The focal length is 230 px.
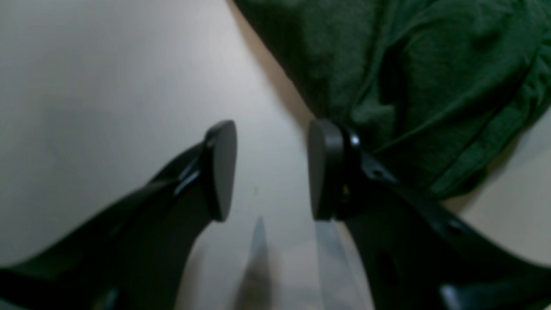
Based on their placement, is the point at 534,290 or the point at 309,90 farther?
the point at 309,90

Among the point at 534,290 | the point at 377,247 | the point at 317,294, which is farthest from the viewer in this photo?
the point at 317,294

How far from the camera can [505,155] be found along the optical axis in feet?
0.482

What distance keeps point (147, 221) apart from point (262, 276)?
9.1 centimetres

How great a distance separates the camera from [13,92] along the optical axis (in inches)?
6.32

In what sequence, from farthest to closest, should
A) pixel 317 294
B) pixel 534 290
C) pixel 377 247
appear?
pixel 317 294 > pixel 377 247 > pixel 534 290

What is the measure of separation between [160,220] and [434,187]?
0.147 meters

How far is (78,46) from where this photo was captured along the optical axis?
0.167 metres

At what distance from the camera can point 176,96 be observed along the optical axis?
15.8 centimetres

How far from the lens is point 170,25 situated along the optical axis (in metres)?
0.169

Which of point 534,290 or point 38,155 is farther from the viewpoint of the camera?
point 38,155

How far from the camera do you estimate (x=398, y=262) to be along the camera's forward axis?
0.067 metres

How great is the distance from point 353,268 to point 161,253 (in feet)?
0.350

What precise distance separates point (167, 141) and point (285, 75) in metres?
0.090

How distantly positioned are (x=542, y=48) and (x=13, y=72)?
14.76 inches

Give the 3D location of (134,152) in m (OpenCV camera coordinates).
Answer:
(-0.094, -0.003, 0.151)

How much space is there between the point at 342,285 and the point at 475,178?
0.103m

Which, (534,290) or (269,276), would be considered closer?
(534,290)

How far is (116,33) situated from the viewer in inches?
6.62

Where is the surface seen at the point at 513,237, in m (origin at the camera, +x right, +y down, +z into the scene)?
(0.137, 0.047, 0.135)

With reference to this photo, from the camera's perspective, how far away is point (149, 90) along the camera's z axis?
0.159 metres

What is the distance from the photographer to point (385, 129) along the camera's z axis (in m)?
0.145

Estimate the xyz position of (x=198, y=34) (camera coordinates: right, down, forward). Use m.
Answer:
(-0.058, -0.088, 0.167)
